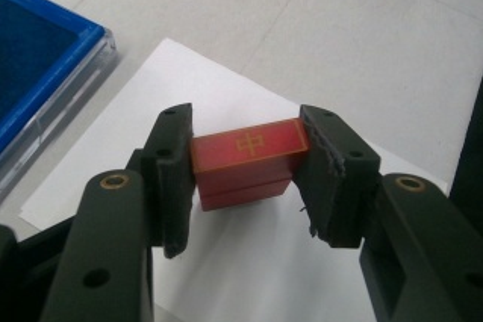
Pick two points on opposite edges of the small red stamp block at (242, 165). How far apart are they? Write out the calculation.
Physical span ≈ 3.5 cm
Endpoints: (196, 175), (307, 152)
Span in pixels = √((307 - 196)² + (175 - 152)²) = 113 px
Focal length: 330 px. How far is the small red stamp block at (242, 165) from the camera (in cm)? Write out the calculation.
Distance from the camera = focal length · physical span / span in pixels = 330 · 3.5 / 113 = 10.2 cm
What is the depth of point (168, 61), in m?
0.159
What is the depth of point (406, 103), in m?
0.161
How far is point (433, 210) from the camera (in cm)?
6.8
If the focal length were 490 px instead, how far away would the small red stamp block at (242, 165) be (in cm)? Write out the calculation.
Distance from the camera = focal length · physical span / span in pixels = 490 · 3.5 / 113 = 15.2 cm
